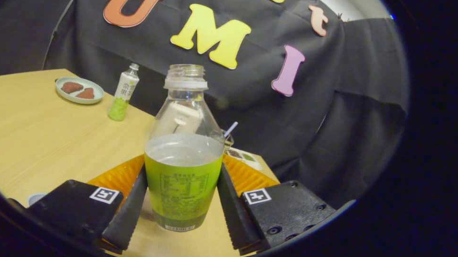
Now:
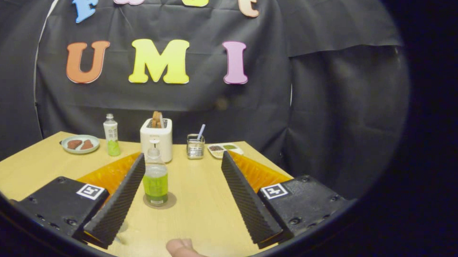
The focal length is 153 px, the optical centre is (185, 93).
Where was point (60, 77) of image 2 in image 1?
[95, 12]
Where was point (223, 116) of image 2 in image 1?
[252, 122]
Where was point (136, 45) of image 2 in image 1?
[194, 9]
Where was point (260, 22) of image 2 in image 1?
[324, 43]
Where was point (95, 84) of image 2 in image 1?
[130, 31]
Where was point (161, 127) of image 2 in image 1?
[192, 107]
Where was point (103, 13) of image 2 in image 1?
out of view
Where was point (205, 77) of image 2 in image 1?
[254, 72]
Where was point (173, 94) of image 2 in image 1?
[213, 75]
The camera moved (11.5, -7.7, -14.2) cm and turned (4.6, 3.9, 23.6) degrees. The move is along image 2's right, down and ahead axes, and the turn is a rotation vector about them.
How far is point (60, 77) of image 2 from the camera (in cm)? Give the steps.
Same point in image 1: (95, 12)
Lens distortion: too large to triangulate
Depth by eye ≈ 75.1 cm
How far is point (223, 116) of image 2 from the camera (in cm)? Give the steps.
Same point in image 1: (252, 122)
Lens distortion: too large to triangulate
Depth by eye ≈ 89.0 cm
